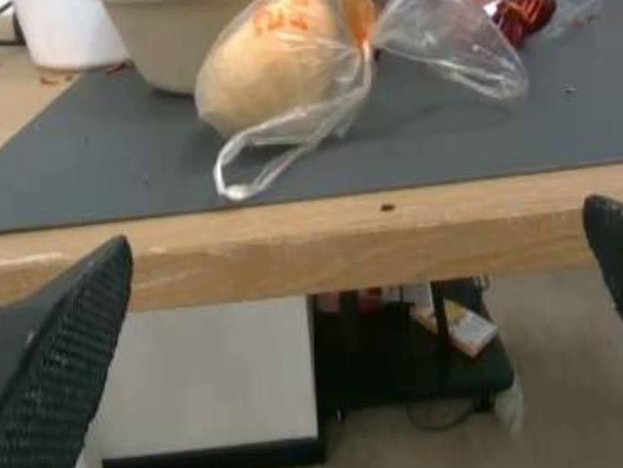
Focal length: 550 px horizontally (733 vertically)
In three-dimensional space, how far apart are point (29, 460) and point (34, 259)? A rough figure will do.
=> 7 inches
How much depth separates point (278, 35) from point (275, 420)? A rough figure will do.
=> 35 inches
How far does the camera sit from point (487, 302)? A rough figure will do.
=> 60 inches
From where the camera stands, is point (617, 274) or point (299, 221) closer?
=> point (617, 274)
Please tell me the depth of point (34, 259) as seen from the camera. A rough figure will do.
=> 9 inches
